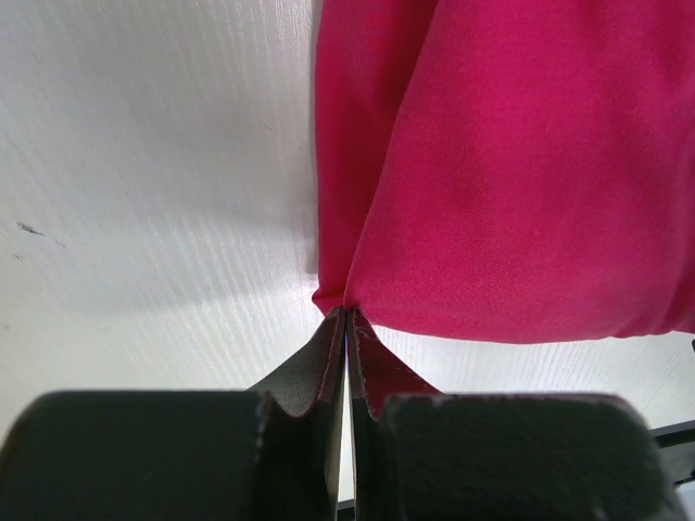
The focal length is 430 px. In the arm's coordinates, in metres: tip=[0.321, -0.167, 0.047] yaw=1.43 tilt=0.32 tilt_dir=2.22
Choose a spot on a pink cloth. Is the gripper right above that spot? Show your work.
Pink cloth: pixel (505, 141)
Spot straight below the gripper: (337, 287)
Error right in the picture ≈ 0.043 m
Error up in the picture ≈ 0.062 m
Picture right, in the arm's axes = (cos(yaw), sin(yaw)) = (cos(1.43), sin(1.43)) = (0.140, 0.990)
Picture up, in the arm's axes = (-sin(yaw), cos(yaw)) = (-0.990, 0.140)
Move = error right · picture right + error up · picture up = 0.043 · (0.140, 0.990) + 0.062 · (-0.990, 0.140) = (-0.055, 0.051) m
Goal = tip + move = (0.321, -0.167) + (-0.055, 0.051) = (0.266, -0.116) m
Length of the move = √((-0.055)² + 0.051²) = 0.075 m
Lined up (within 0.02 m)? 0.075 ≥ 0.02, so no
